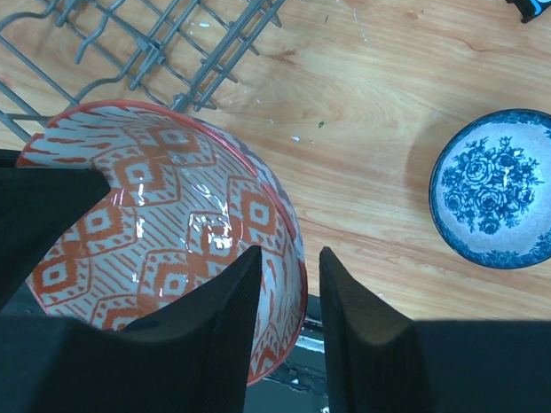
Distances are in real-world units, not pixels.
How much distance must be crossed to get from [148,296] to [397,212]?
0.752 feet

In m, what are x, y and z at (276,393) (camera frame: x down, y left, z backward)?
(0.186, -0.002, -0.381)

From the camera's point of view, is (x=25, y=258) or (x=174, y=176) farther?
(x=174, y=176)

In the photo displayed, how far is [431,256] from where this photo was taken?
338mm

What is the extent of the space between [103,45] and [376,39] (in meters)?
0.240

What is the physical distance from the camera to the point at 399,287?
348 millimetres

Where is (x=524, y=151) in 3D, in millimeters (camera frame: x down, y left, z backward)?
(-45, -202, -293)

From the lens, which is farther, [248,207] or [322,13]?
[322,13]

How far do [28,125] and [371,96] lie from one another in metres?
0.316

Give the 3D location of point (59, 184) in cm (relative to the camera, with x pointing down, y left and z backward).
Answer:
(-0.8, 8.2, -15.1)

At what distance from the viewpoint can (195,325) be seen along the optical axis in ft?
0.237

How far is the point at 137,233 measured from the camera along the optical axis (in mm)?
186

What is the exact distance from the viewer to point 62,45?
0.354m

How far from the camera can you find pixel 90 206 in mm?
171

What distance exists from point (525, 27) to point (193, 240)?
1.027 ft

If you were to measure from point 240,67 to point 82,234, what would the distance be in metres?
0.214

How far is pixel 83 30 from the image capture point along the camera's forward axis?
349mm

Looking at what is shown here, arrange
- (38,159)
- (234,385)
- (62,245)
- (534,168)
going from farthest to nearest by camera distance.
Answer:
(534,168) > (62,245) > (38,159) > (234,385)

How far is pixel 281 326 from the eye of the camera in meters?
0.146

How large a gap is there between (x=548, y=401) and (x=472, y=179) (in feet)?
1.057

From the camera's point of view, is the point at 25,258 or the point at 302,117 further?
the point at 302,117

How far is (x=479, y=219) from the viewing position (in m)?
0.312

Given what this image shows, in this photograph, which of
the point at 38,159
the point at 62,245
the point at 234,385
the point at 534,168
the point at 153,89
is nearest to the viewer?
the point at 234,385
